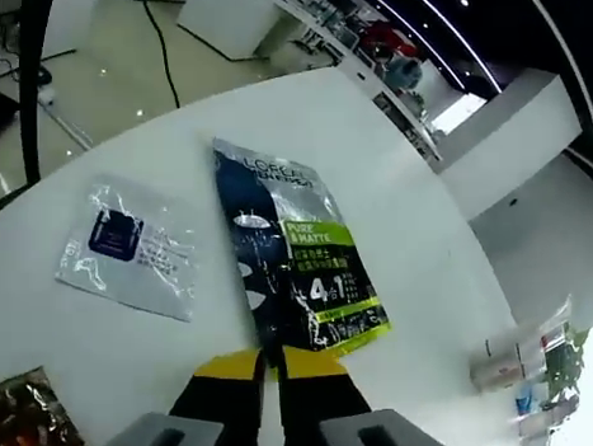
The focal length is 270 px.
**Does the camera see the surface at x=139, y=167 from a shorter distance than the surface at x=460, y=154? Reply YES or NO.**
YES

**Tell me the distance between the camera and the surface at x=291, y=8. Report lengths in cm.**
186.3 cm

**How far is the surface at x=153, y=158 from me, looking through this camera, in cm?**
14.1 cm

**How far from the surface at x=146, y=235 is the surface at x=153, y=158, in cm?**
5.4 cm

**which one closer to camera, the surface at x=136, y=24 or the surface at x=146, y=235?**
the surface at x=146, y=235

